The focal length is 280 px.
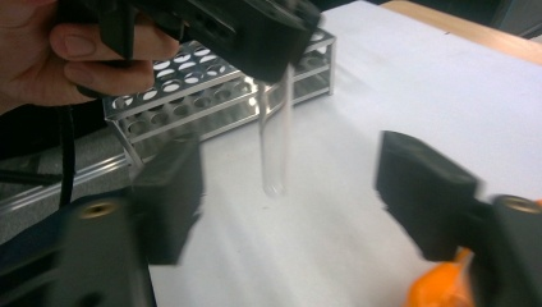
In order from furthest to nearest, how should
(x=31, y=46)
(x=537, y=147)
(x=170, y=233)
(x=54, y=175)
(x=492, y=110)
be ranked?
(x=54, y=175) → (x=492, y=110) → (x=537, y=147) → (x=31, y=46) → (x=170, y=233)

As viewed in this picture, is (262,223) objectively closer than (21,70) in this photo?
No

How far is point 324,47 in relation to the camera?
341 mm

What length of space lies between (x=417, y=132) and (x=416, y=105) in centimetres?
4.7

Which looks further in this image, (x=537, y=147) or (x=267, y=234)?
(x=537, y=147)

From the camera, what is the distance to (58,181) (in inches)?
46.02

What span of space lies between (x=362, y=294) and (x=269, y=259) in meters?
0.071

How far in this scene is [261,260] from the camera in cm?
21.5

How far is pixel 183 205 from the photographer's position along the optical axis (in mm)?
78

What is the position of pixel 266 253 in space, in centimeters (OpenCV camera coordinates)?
(-0.3, 7.9, 21.8)

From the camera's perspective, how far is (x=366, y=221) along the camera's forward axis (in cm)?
22.8

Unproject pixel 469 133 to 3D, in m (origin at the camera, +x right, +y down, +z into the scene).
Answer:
(0.204, -0.020, 0.282)

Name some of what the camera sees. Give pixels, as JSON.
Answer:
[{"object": "tube", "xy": [274, 137]}]

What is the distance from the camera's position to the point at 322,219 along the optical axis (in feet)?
0.767

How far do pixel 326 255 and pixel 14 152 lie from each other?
1564 mm

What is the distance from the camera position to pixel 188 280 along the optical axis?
0.210 m

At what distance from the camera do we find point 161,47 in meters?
0.156

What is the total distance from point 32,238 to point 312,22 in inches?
13.78
